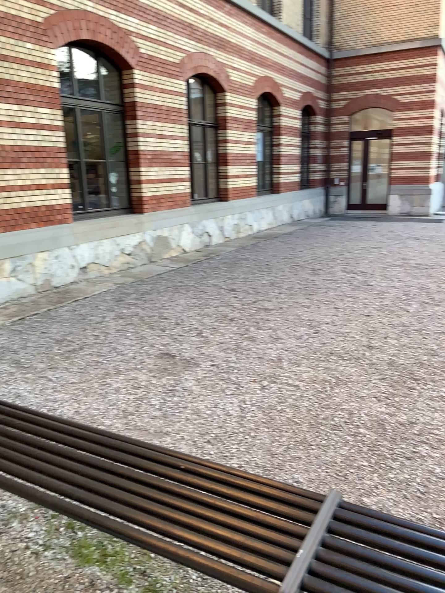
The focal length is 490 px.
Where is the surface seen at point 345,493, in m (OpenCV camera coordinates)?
(0.64, 1.05, 2.54)

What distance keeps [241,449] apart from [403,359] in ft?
6.36

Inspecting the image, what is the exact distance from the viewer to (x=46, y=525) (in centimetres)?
235

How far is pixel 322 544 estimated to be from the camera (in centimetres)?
157

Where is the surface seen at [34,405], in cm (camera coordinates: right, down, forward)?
(-135, 84, 356)

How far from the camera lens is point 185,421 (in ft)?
10.9

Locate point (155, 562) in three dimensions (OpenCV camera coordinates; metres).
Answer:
(-0.28, 1.17, 2.10)

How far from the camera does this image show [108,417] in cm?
340

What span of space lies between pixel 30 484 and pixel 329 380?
2552mm

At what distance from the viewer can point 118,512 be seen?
1.70 m

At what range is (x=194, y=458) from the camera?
6.70 ft

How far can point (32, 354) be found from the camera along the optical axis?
4543mm

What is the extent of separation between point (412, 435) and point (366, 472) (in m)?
0.53

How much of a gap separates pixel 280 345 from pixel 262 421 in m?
1.45

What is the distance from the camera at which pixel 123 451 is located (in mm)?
2115

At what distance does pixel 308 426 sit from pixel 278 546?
1.70m

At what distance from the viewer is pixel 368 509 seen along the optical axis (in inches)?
67.3
